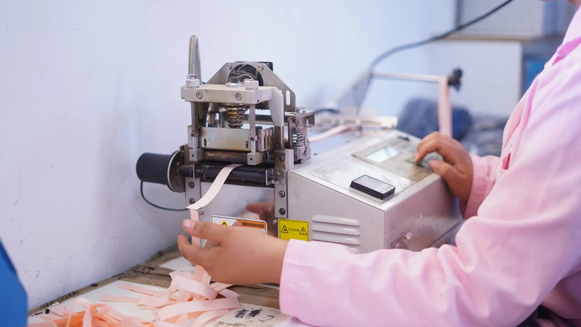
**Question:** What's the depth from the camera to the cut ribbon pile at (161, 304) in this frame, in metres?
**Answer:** 1.21 metres.

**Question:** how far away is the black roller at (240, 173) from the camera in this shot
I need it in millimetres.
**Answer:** 1231 millimetres.

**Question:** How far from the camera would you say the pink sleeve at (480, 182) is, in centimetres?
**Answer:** 144 centimetres.

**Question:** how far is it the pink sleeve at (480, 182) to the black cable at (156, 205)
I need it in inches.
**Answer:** 23 inches.

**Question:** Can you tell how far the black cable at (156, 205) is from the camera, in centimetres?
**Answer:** 143 centimetres.

